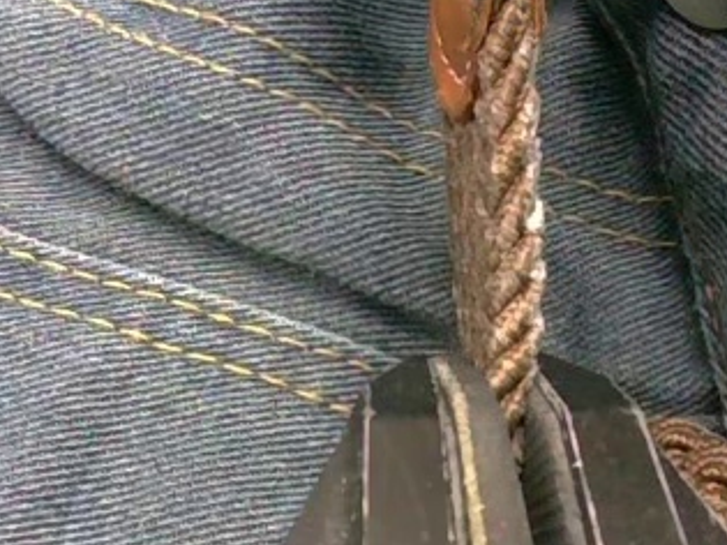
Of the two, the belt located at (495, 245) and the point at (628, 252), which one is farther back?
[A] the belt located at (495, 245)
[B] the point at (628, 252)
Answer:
[B]
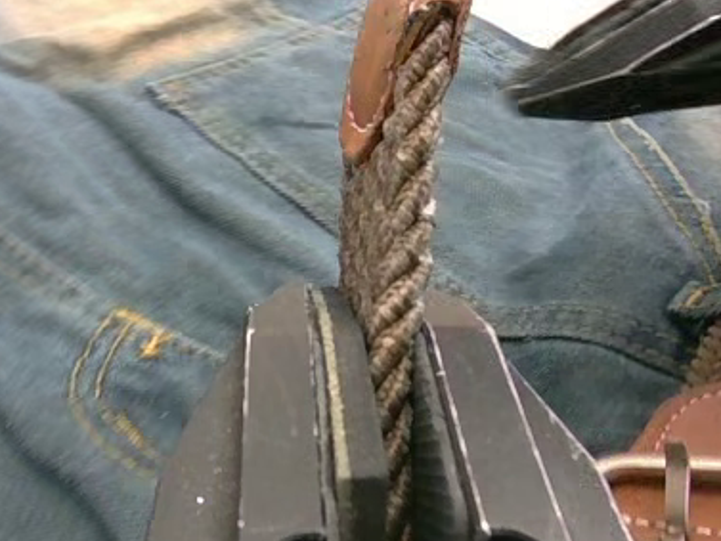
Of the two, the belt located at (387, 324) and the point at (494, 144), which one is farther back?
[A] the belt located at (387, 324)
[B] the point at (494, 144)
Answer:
[B]
